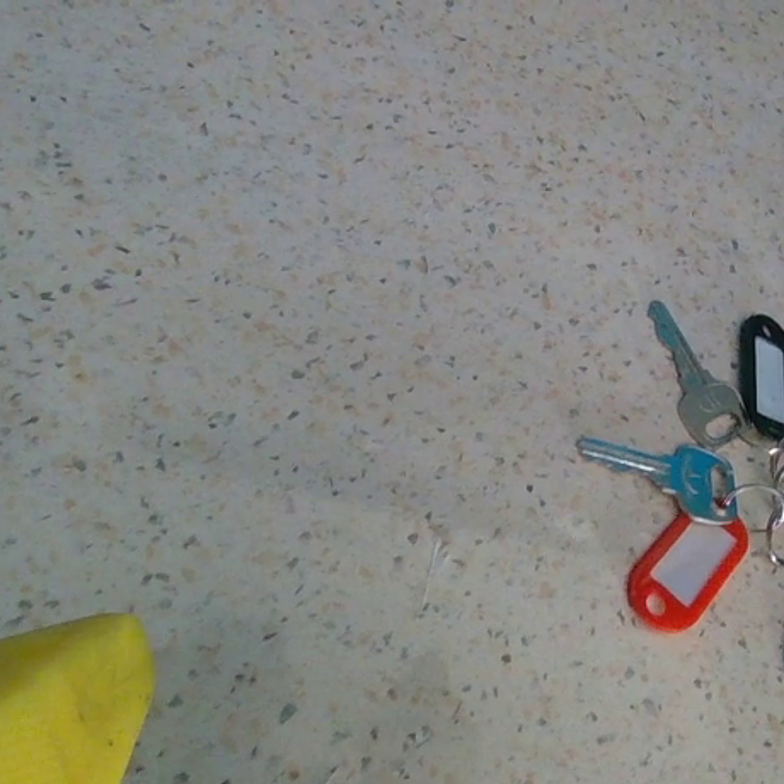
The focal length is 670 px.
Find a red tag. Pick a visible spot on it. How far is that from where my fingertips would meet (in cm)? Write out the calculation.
Where the fingertips would meet: pixel (475, 651), depth: about 9.3 cm
Red tag: pixel (692, 558), depth: about 19.6 cm
Ahead = object depth - fingertip depth = 19.6 - 9.3 = 10.3 cm
Right of the fingertips: about 6.6 cm
Down from the fingertips: about 1.0 cm
Straight-line distance = sqrt(ahead^2 + right^2 + down^2) = sqrt(10.3^2 + 6.6^2 + 1.0^2) = 12.3 cm
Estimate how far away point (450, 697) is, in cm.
16.0
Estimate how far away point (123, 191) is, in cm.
17.7
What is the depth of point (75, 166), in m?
0.175
